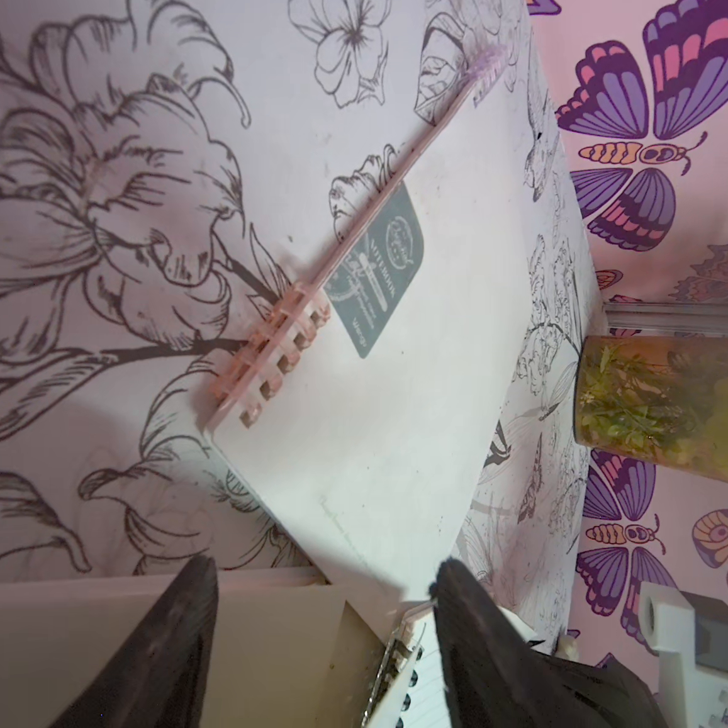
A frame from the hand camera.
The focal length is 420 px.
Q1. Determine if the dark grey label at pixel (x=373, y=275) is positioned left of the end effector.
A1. No

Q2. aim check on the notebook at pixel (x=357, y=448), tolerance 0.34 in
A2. No

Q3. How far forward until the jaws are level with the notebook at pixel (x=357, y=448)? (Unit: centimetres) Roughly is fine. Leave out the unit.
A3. 6

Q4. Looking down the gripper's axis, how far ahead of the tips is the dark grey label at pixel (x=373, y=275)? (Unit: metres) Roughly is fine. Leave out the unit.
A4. 0.09

